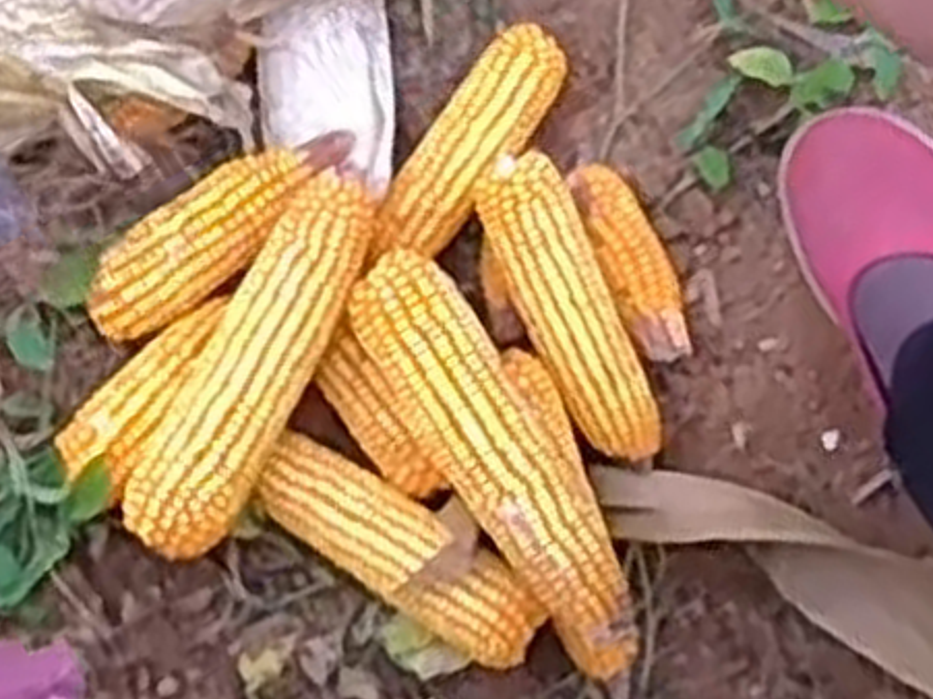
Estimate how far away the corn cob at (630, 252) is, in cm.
77.4
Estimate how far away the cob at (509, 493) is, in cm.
71.1
